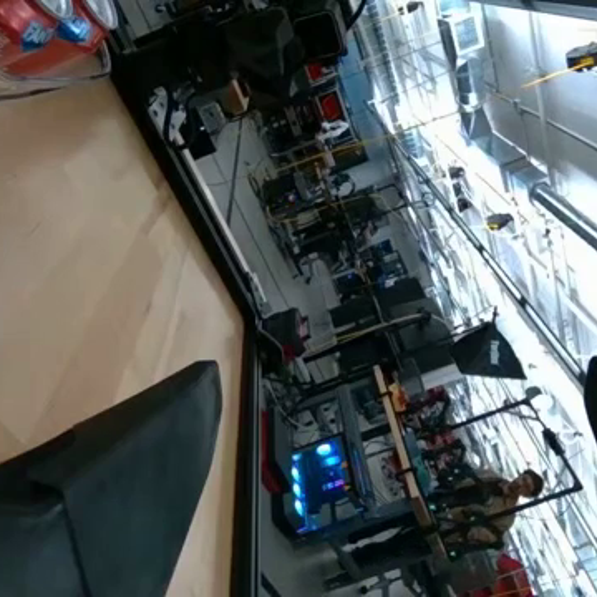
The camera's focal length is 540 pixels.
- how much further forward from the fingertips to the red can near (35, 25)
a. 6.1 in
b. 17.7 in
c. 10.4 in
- a. 6.1 in
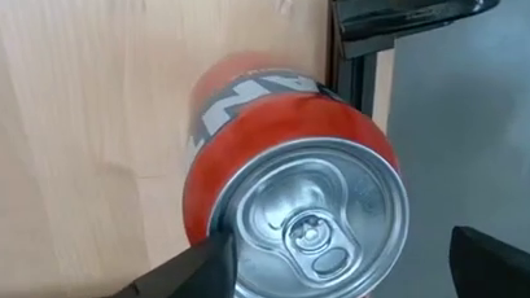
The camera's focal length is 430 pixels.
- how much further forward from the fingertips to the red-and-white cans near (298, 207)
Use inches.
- 0.5 in.
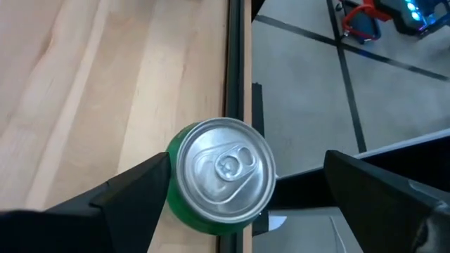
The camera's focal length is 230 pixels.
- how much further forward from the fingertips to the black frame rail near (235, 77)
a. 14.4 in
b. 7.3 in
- b. 7.3 in
